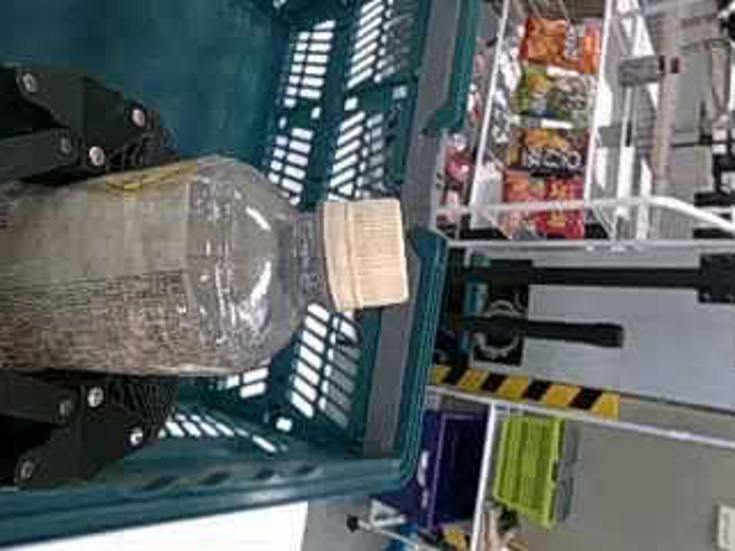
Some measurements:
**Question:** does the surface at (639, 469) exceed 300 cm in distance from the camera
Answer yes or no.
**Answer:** No.

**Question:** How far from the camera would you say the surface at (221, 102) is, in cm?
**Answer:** 49.4 cm.

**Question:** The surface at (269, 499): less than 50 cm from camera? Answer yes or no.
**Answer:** Yes.

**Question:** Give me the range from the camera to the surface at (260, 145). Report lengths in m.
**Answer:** 0.531 m.

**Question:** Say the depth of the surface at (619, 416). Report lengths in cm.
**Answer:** 183.8 cm.

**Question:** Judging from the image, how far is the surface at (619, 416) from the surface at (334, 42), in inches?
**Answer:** 71.6 in.

